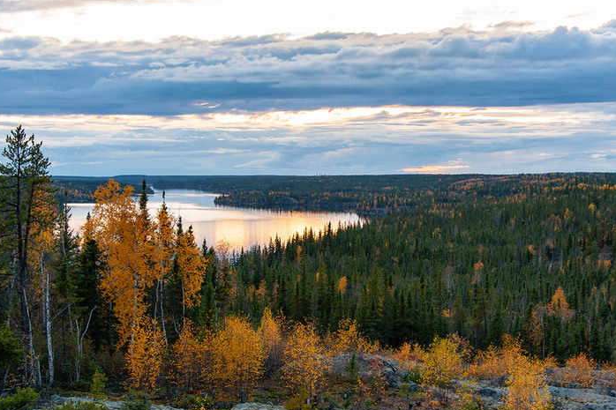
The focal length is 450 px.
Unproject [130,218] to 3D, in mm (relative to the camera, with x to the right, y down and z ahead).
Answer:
(-13776, 1030, 34508)

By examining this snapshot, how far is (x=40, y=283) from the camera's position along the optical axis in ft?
109

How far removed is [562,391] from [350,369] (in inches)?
935

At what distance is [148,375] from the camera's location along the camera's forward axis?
3346 centimetres

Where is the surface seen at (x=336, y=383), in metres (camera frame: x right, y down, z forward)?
(2.97, 18.54, 46.20)

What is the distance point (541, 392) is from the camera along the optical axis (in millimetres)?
40169

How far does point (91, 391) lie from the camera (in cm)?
3249

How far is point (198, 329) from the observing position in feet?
138

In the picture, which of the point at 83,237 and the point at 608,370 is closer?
the point at 83,237

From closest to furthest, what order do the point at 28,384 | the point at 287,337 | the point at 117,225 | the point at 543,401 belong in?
1. the point at 28,384
2. the point at 117,225
3. the point at 543,401
4. the point at 287,337

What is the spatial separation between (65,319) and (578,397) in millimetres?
50812

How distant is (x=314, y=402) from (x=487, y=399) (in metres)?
18.5

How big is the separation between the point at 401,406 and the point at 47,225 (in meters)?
33.0

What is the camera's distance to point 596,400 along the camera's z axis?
45.5 meters

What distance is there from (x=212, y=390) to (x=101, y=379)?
9889 mm

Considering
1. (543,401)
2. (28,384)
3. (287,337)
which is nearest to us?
(28,384)

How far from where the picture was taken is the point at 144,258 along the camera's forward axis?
3446 centimetres

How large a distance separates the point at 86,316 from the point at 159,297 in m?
6.89

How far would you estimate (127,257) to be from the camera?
1326 inches

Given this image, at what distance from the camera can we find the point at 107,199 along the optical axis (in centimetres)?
3372

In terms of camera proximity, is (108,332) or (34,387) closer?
(34,387)

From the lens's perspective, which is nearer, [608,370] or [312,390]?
[312,390]

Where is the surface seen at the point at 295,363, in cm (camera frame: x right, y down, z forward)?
(-114, 1409, 3958)
